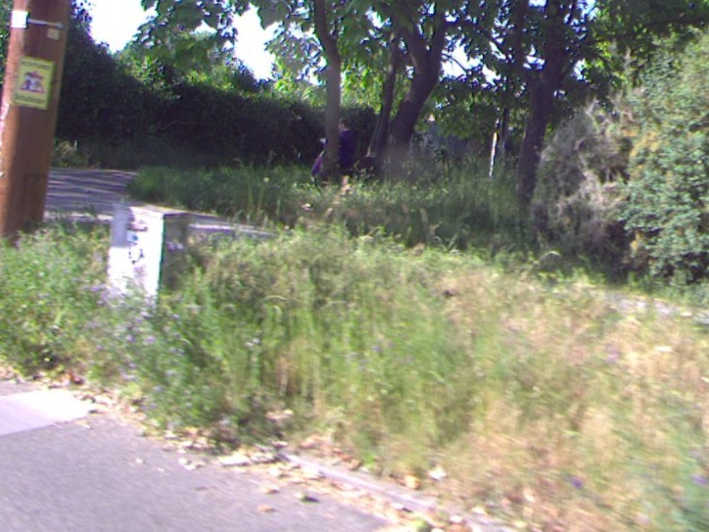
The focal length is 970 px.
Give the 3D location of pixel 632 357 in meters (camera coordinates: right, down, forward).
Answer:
(1.48, 0.47, 5.02)

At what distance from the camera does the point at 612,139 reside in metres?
9.59

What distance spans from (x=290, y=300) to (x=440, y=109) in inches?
701

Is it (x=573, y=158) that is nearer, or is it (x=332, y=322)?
(x=332, y=322)

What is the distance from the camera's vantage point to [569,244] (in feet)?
33.1

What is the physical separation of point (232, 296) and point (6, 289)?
1355 millimetres

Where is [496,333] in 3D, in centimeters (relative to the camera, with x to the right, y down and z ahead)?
(76, 35, 511)

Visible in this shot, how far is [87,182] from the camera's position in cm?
1735

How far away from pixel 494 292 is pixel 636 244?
13.9 feet

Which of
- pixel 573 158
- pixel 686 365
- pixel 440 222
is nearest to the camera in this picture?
pixel 686 365

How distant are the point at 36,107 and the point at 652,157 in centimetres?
558

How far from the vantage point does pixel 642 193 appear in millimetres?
9336

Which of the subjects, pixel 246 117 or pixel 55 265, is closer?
pixel 55 265

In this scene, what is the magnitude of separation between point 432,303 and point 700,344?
1526 millimetres

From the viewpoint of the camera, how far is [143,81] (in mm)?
22304

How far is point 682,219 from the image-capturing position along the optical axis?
872 cm

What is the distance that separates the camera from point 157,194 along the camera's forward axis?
1444 cm

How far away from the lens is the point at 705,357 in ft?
16.6

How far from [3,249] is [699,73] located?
6.62m

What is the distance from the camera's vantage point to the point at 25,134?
21.5 feet

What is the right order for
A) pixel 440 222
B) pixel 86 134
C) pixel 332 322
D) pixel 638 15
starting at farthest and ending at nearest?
pixel 86 134, pixel 638 15, pixel 440 222, pixel 332 322

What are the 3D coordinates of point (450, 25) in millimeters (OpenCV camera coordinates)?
(1839, -4397, 18121)

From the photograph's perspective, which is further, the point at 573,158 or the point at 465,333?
the point at 573,158
